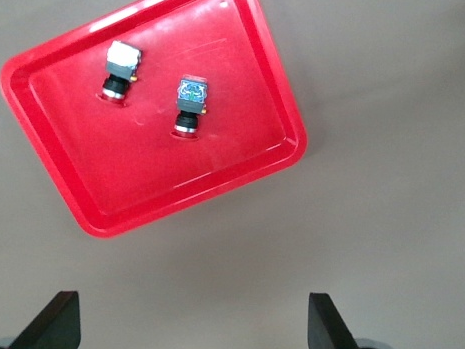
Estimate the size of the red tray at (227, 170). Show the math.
Physical size ≈ 33.3 cm
Edge pixels: (38, 155), (278, 56)
Apparent size = sqrt((278 - 38)^2 + (155 - 56)^2) = 260 px
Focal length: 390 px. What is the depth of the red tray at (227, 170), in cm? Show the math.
Distance from the camera = focal length * physical size / apparent size = 390 * 33.3 / 260 = 49.9 cm
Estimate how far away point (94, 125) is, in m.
0.520
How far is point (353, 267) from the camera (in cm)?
60.1
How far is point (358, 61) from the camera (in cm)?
51.1
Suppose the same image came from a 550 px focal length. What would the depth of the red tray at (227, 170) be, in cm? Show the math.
Distance from the camera = focal length * physical size / apparent size = 550 * 33.3 / 260 = 70.4 cm
